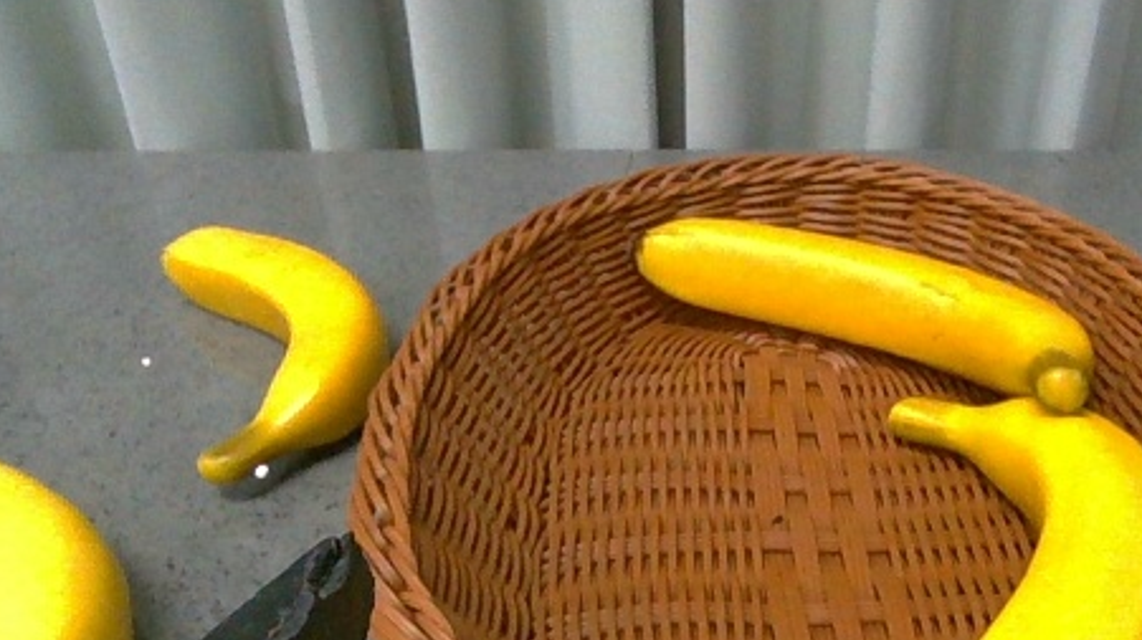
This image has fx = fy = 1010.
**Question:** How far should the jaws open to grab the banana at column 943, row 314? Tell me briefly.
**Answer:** 39 mm or so.

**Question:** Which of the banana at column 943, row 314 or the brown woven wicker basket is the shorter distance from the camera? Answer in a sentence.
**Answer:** The brown woven wicker basket is in front.

